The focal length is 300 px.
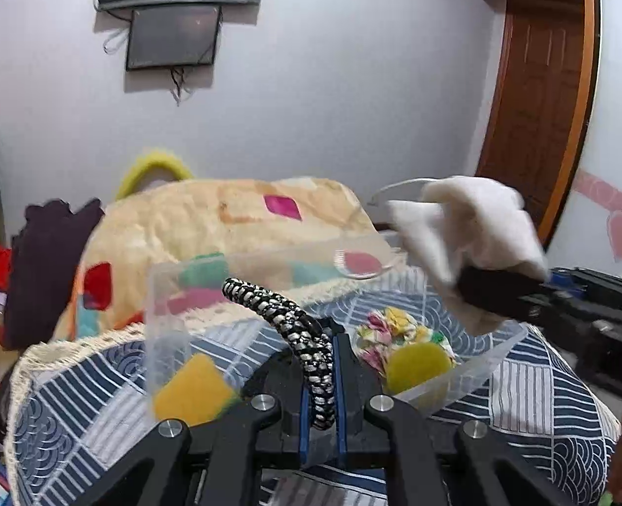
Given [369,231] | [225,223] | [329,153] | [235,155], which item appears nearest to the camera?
[225,223]

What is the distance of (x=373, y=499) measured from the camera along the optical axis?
0.472 feet

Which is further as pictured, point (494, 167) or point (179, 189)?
point (494, 167)

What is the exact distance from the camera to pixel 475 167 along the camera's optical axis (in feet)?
6.630

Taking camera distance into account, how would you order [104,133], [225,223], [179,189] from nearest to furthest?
[225,223] → [179,189] → [104,133]

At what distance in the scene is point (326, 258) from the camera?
0.284m

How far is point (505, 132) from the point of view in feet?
5.579

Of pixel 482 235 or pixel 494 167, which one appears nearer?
pixel 482 235

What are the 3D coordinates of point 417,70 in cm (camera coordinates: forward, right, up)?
(149.9, 61.8, 110.6)

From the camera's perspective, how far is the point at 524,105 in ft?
4.909

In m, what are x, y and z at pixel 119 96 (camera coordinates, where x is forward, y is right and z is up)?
(1.001, -0.843, 0.691)

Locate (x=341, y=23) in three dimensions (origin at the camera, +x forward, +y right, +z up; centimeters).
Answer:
(120.6, 13.9, 116.6)

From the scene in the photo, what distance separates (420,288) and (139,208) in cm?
60.8

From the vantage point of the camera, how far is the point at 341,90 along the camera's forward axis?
1.418 metres

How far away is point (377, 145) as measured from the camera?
1.688 metres

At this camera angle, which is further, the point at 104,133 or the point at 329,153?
the point at 329,153

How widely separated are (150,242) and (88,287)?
0.514 feet

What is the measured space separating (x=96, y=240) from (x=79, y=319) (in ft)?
0.564

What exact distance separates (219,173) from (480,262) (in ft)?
4.766

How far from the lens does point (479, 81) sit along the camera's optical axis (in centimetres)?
169.8

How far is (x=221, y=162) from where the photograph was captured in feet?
4.543

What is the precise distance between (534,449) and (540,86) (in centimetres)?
216.6

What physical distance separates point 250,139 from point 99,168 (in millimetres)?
754
